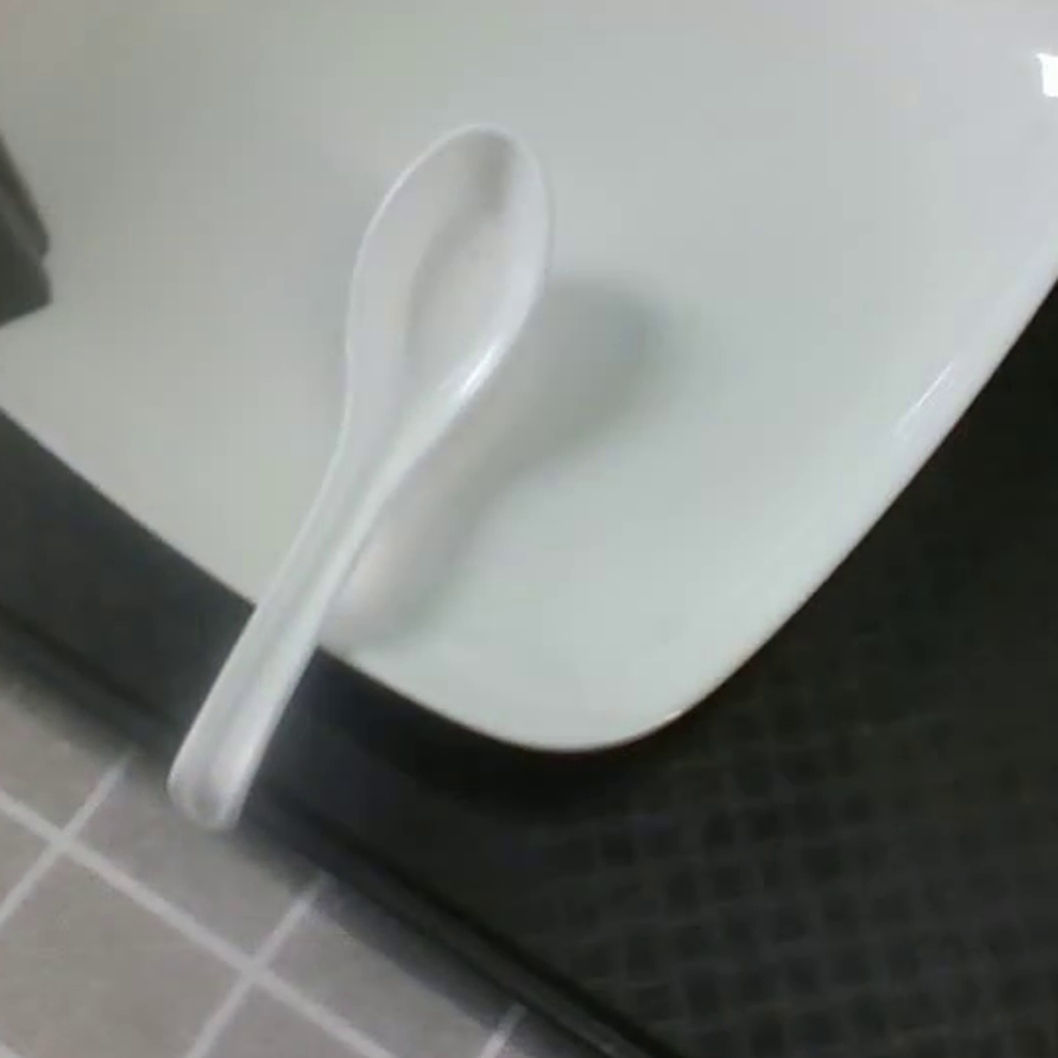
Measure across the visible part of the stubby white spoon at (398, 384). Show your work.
Real size ~ 16.1 cm
Endpoints: (203, 824), (509, 135)
Size in pixels = sqrt((509 - 203)**2 + (824 - 135)**2) = 754 px
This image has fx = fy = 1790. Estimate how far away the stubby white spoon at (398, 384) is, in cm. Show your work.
Distance = focal length * real size / size in pixels = 1790 * 16.1 / 754 = 38.2 cm
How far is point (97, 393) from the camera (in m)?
0.39
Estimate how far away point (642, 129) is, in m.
0.43
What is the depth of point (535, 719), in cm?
35.8
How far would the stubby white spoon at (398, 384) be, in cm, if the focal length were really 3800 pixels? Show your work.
Distance = focal length * real size / size in pixels = 3800 * 16.1 / 754 = 81.1 cm
